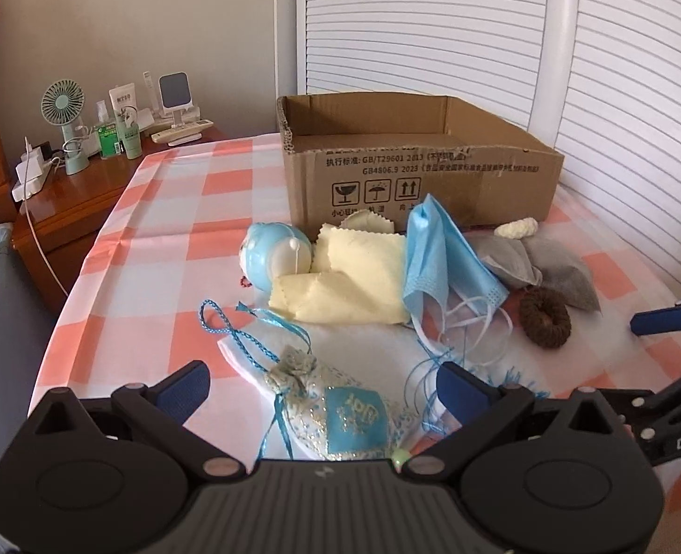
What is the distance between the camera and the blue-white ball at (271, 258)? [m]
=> The blue-white ball at (271, 258) appears at a camera distance of 0.206 metres.
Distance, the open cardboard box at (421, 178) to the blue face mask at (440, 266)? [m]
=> The distance from the open cardboard box at (421, 178) to the blue face mask at (440, 266) is 0.101 metres.
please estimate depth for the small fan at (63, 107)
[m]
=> The depth of the small fan at (63, 107) is 0.486 metres.
